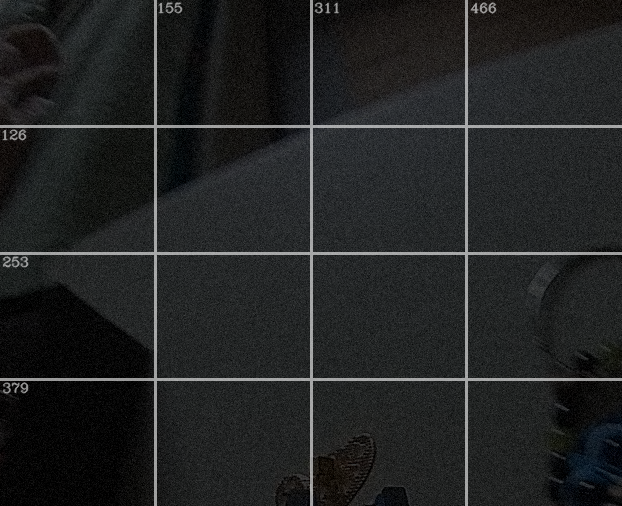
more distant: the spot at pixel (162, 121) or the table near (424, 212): the spot at pixel (162, 121)
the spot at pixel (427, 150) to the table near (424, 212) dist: 1.3 in
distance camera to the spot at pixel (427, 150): 9.0 in
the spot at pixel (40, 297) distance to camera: 8.0 in
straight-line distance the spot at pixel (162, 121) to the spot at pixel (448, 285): 17.8 in
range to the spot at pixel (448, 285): 7.4 in
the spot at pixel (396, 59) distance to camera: 42.2 in
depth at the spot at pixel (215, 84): 30.2 in
